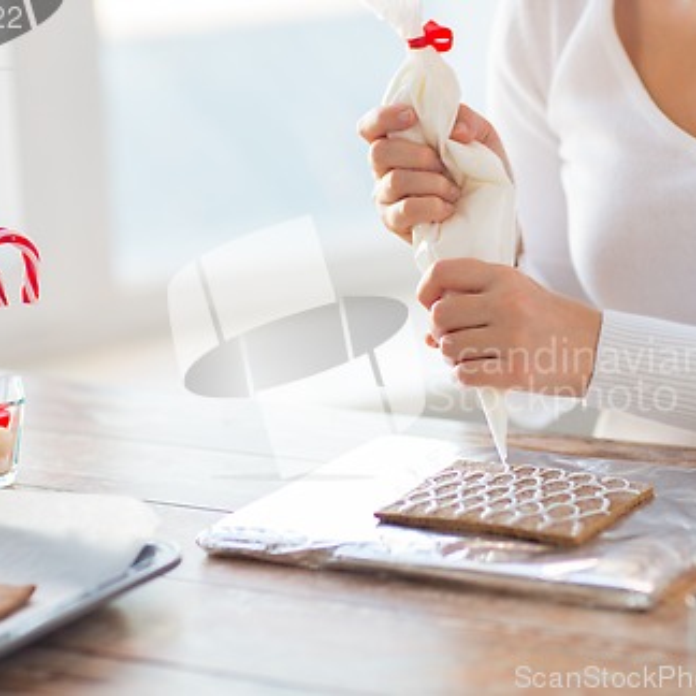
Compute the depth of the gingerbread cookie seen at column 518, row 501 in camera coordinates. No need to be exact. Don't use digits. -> one hundred twenty-nine centimetres
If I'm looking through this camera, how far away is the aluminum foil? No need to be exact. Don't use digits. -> one hundred twenty-three centimetres
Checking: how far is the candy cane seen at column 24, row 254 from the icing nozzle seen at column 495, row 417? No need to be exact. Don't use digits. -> twenty-eight centimetres
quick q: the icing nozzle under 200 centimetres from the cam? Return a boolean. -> true
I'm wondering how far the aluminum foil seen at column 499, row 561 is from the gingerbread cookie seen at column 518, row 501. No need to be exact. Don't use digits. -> seven centimetres
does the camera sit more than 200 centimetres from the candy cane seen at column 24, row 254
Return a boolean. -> false
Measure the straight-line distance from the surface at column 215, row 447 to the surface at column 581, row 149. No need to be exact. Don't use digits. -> thirty-two centimetres
